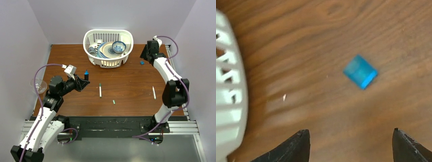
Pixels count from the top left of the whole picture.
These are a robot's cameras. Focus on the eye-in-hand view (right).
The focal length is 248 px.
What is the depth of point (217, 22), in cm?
26.4
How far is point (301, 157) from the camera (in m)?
0.13
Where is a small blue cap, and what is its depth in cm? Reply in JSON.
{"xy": [360, 71], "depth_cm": 26.6}
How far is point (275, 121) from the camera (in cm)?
29.8
